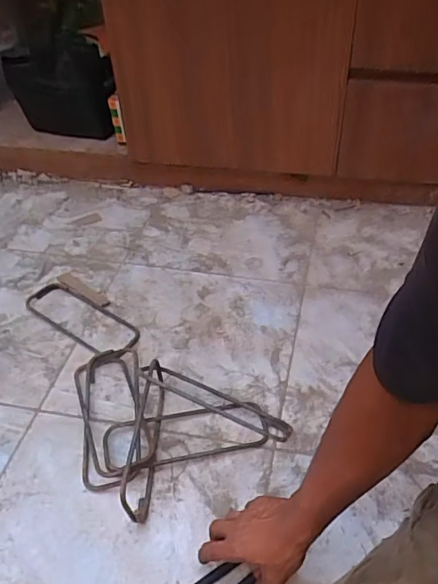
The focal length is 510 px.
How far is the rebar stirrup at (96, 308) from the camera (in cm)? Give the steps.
Edge pixels: (37, 290), (132, 351)
Real size: about 22.0 cm
Apparent size = sqrt((132 - 37)^2 + (351 - 290)^2) = 113 px
Depth = focal length * real size / apparent size = 510 * 22.0 / 113 = 99.3 cm
